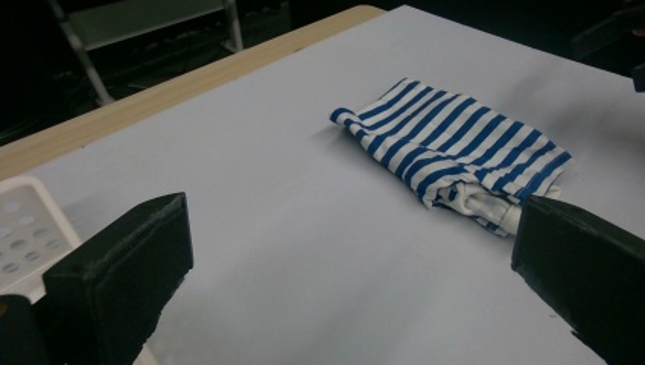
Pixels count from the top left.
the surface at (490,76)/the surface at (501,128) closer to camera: The surface at (501,128)
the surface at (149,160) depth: 0.34 meters
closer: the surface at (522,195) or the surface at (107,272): The surface at (107,272)
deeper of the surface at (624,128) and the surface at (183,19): The surface at (183,19)
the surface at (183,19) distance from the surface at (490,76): 1.54 meters
